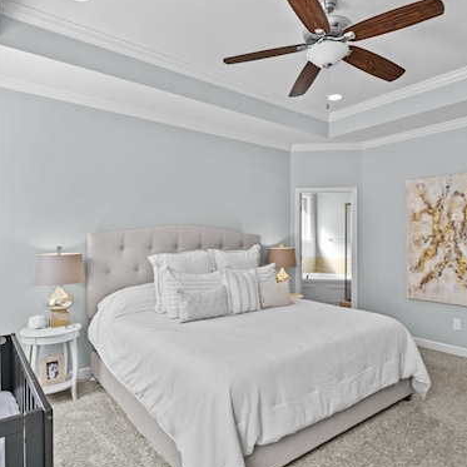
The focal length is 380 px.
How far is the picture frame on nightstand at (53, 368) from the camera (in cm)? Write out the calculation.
Opposite edges: (53, 355), (53, 385)
Real size ≈ 23.3 cm
Size in the image = 385 - 355 = 30 px
Depth = focal length × real size / size in the image = 380 × 23.3 / 30 = 295.1 cm
